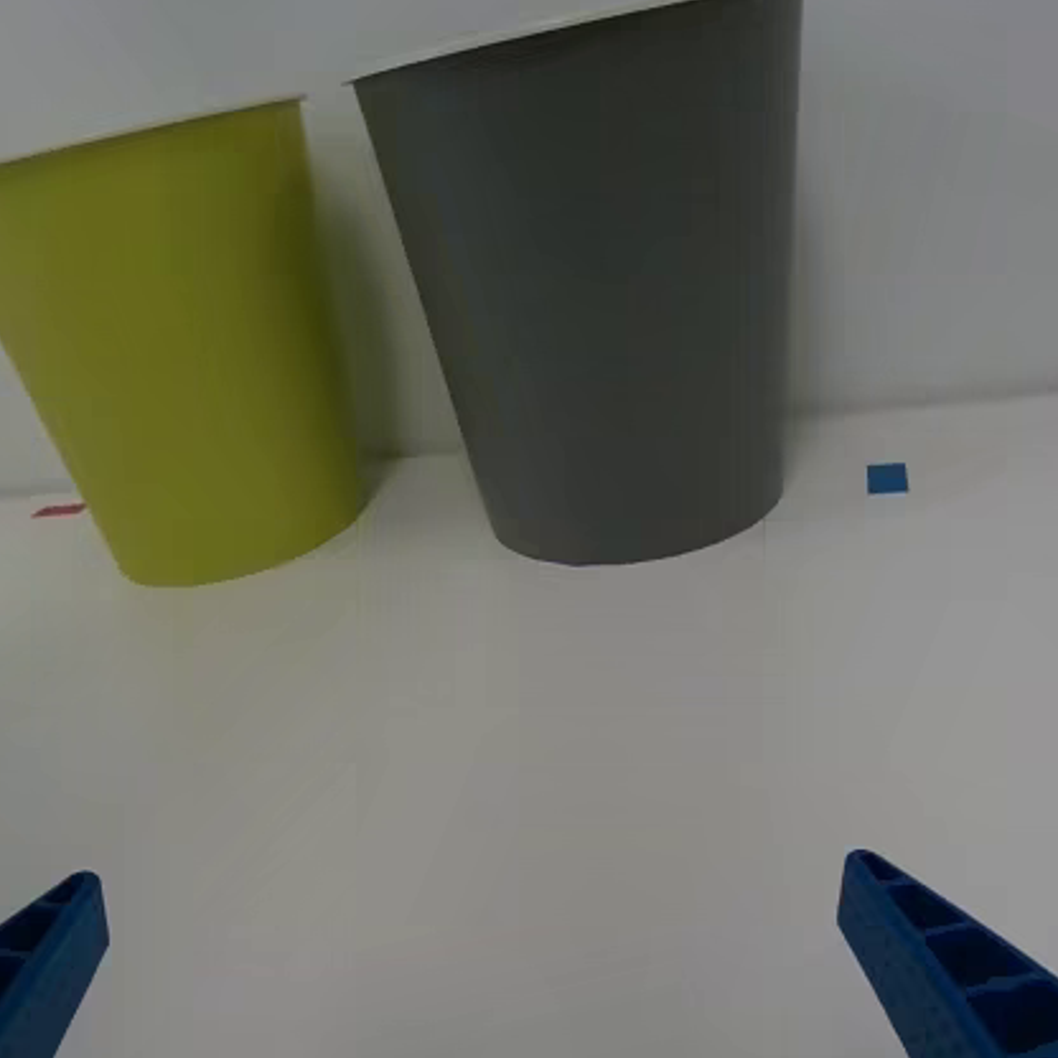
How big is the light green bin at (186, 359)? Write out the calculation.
Real size ≈ 23.0 cm
Edges: (109, 139), (210, 583)
Size in the image = √((210 - 109)² + (583 - 139)²) = 455 px
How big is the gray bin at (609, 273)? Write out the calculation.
Real size ≈ 23.0 cm
Edges: (576, 24), (677, 554)
Size in the image = √((677 - 576)² + (554 - 24)²) = 540 px
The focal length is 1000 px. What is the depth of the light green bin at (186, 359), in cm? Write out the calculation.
Depth = focal length · real size / size in the image = 1000 · 23.0 / 455 = 50.5 cm
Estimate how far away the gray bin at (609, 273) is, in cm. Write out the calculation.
Depth = focal length · real size / size in the image = 1000 · 23.0 / 540 = 42.6 cm
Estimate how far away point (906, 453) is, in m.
0.534
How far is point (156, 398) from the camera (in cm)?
50.4
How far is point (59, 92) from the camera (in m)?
0.608
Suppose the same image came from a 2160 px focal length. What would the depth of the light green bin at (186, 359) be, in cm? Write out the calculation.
Depth = focal length · real size / size in the image = 2160 · 23.0 / 455 = 109.2 cm
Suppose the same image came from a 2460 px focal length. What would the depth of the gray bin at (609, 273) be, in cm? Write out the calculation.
Depth = focal length · real size / size in the image = 2460 · 23.0 / 540 = 104.8 cm
